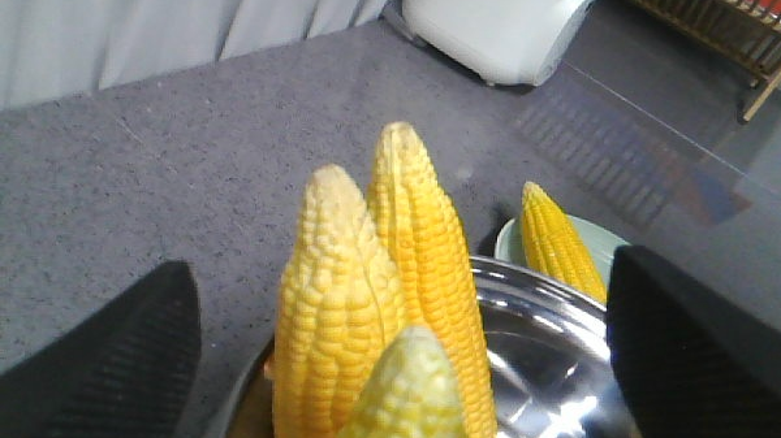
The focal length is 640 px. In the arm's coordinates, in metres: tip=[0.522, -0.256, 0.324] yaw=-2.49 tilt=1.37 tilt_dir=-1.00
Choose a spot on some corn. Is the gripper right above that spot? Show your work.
Corn: pixel (404, 428)
Spot straight below the gripper: (352, 378)
Offset right in the picture ≈ 0.011 m
Offset up in the picture ≈ -0.009 m
Picture right, in the arm's axes = (cos(yaw), sin(yaw)) = (cos(-2.49), sin(-2.49)) = (-0.795, -0.606)
Picture up, in the arm's axes = (-sin(yaw), cos(yaw)) = (0.606, -0.795)
Move = offset right * picture right + offset up * picture up = 0.011 * (-0.795, -0.606) + (-0.009) * (0.606, -0.795) = (-0.014, 0.000) m
Goal = tip + move = (0.522, -0.256) + (-0.014, 0.000) = (0.508, -0.256) m
Distance to move = sqrt((-0.014)^2 + 0.000^2) = 0.014 m
Lined up (within 0.02 m)? 0.014 < 0.02, so yes
